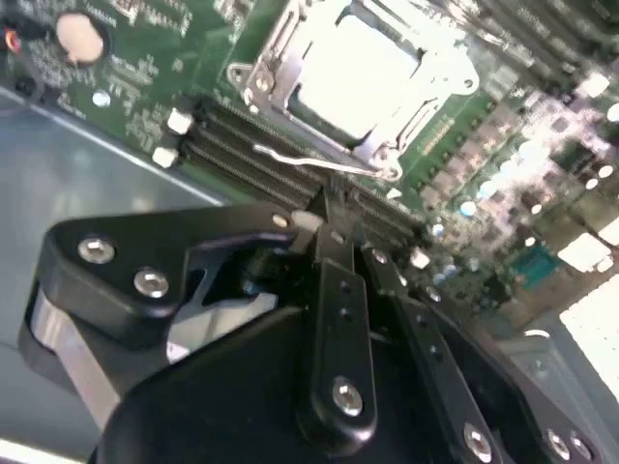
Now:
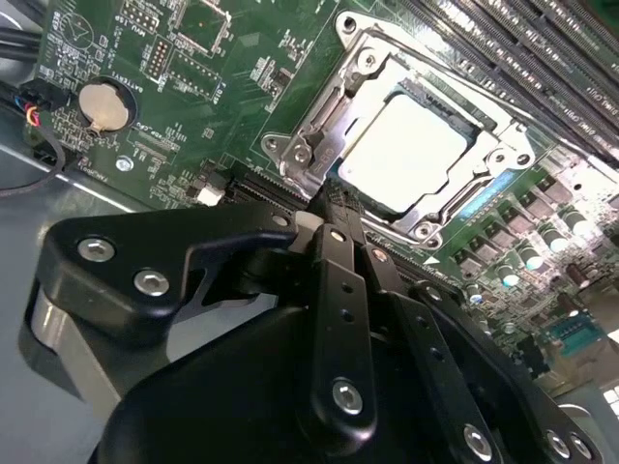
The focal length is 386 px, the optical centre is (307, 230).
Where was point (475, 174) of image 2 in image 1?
[425, 101]
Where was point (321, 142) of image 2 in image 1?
[280, 67]
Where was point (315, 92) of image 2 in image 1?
[273, 18]
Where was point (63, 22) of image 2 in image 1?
out of view
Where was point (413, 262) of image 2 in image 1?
[377, 196]
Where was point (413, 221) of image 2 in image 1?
[372, 149]
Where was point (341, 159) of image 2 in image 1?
[300, 83]
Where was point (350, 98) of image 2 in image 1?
[304, 21]
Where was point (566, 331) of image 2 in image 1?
[527, 264]
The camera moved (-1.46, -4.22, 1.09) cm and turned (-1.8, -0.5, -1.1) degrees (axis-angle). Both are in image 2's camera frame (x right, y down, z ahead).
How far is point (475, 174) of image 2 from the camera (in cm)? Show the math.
Match in image 1: (425, 101)
Lens distortion: small
Corrected for the turn = (425, 101) rotated by (1.8, 0.5, 1.1) degrees = (433, 89)
Shift in y = 89 - 174 = -85 px
Pixels from centre = 89 - 230 = -141 px
Depth = (focal length × move down - pixels from centre × move ahead) / shift = (386 × (-4.22) - (-141) × 1.09) / (-85) = (-1628.92 - (-153.69)) / (-85) = -1475.23 / (-85) = 17.4 cm
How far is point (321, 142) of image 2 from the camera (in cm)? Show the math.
Match in image 1: (280, 67)
Lens distortion: small
Corrected for the turn = (280, 67) rotated by (1.8, 0.5, 1.1) degrees = (286, 52)
Shift in y = 52 - 142 = -90 px
Pixels from centre = 52 - 230 = -178 px
Depth = (focal length × move down - pixels from centre × move ahead) / shift = (386 × (-4.22) - (-178) × 1.09) / (-90) = (-1628.92 - (-194.02)) / (-90) = -1434.9 / (-90) = 15.9 cm
